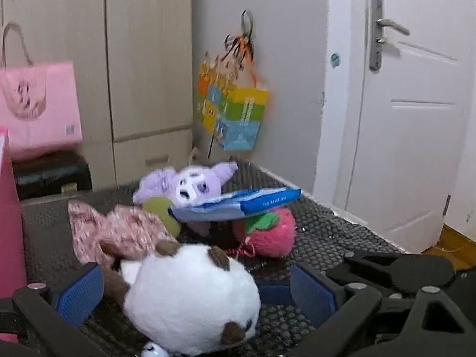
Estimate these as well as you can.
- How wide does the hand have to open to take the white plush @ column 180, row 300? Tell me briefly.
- About 81 mm.
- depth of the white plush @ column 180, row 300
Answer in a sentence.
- It's about 184 mm away.
